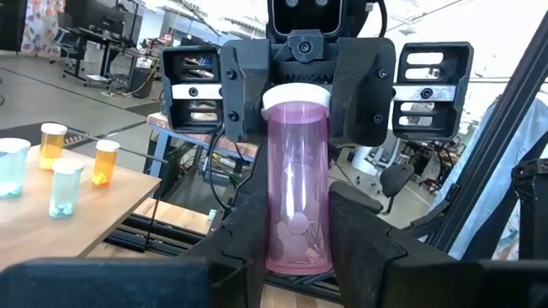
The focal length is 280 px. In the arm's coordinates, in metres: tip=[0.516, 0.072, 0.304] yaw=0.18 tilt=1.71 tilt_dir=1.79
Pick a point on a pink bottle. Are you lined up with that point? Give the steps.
Pink bottle: at (297, 180)
Going straight down, the gripper lands at: (301, 204)
Error right in the image ≈ -0.006 m
Error up in the image ≈ -0.009 m, ignoring height (the point only appears above the landing spot because of the viewpoint)
Image right, in the arm's axes = (cos(yaw), sin(yaw)) = (cos(0.18), sin(0.18)) = (0.984, 0.179)
Image up, in the arm's axes = (-sin(yaw), cos(yaw)) = (-0.179, 0.984)
Move = error right · image right + error up · image up = -0.006 · (0.984, 0.179) + (-0.009) · (-0.179, 0.984) = (-0.004, -0.010) m
New position = tip + move = (0.516, 0.072) + (-0.004, -0.010) = (0.512, 0.062) m
Distance to move = √((-0.004)² + (-0.010)²) = 0.011 m
Lined up (within 0.02 m)? 0.011 < 0.02, so yes
